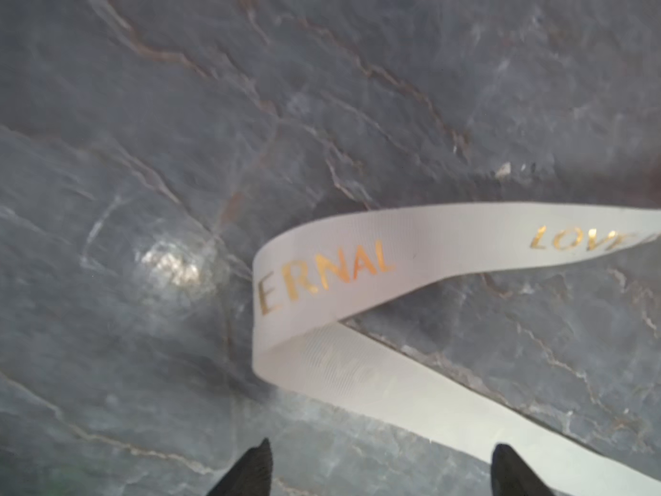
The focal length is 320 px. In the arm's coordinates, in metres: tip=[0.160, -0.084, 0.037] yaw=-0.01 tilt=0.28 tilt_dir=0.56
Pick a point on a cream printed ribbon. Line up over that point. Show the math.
Cream printed ribbon: at (470, 240)
Where the gripper would land: (349, 400)
Offset right in the image ≈ 0.042 m
Offset up in the image ≈ 0.055 m
Image right, in the arm's axes = (cos(yaw), sin(yaw)) = (cos(-0.01), sin(-0.01)) = (1.000, -0.010)
Image up, in the arm's axes = (-sin(yaw), cos(yaw)) = (0.010, 1.000)
Move = offset right × image right + offset up × image up = 0.042 × (1.000, -0.010) + 0.055 × (0.010, 1.000) = (0.043, 0.055) m
Target = tip + move = (0.160, -0.084) + (0.043, 0.055) = (0.203, -0.029) m
Length of the move = √(0.043² + 0.055²) = 0.070 m
Lined up to begin with (within 0.02 m)? 0.070 ≥ 0.02, so no
